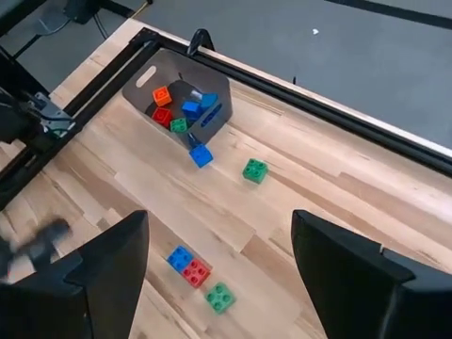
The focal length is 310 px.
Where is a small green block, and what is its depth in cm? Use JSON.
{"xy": [220, 298], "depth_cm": 44.3}
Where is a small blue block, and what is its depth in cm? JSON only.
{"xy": [181, 257], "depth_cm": 48.7}
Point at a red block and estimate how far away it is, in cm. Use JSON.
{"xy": [195, 273], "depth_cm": 47.5}
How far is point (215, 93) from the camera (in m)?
0.60
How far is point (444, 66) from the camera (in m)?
1.43
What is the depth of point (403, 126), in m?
1.36
